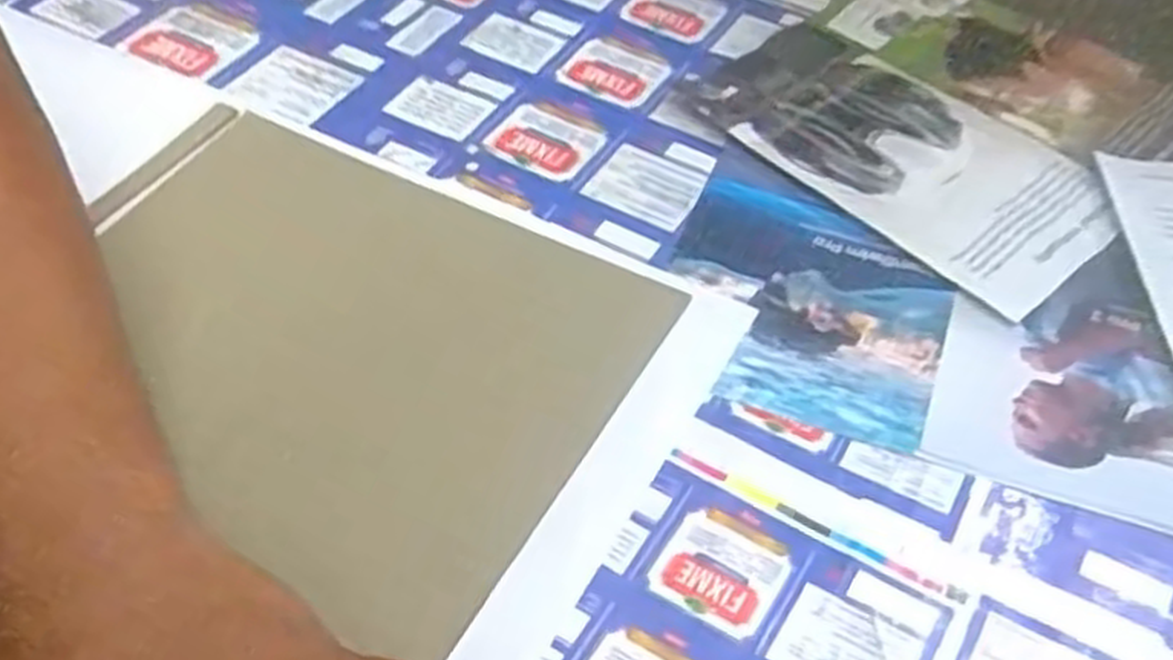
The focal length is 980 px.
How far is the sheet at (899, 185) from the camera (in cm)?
40.8
